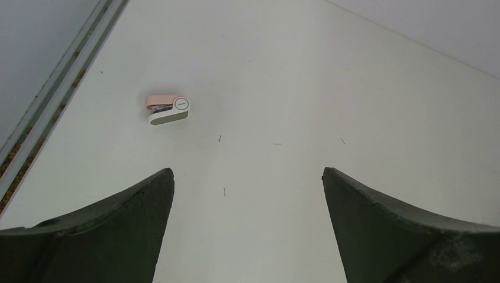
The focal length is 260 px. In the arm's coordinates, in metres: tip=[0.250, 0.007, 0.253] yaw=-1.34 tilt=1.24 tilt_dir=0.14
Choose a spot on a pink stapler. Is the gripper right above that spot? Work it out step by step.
Pink stapler: at (167, 105)
Going straight down, the gripper lands at: (205, 210)
Offset right in the picture: about -0.068 m
Offset up in the picture: about 0.152 m
Picture right, in the arm's axes = (cos(yaw), sin(yaw)) = (cos(-1.34), sin(-1.34)) = (0.229, -0.973)
Picture up, in the arm's axes = (-sin(yaw), cos(yaw)) = (0.973, 0.229)
Move = offset right * picture right + offset up * picture up = -0.068 * (0.229, -0.973) + 0.152 * (0.973, 0.229) = (0.132, 0.101) m
New position = tip + move = (0.250, 0.007) + (0.132, 0.101) = (0.382, 0.108) m
Distance to move = sqrt(0.132^2 + 0.101^2) = 0.166 m
Lined up (within 0.02 m)? 0.166 >= 0.02, so no
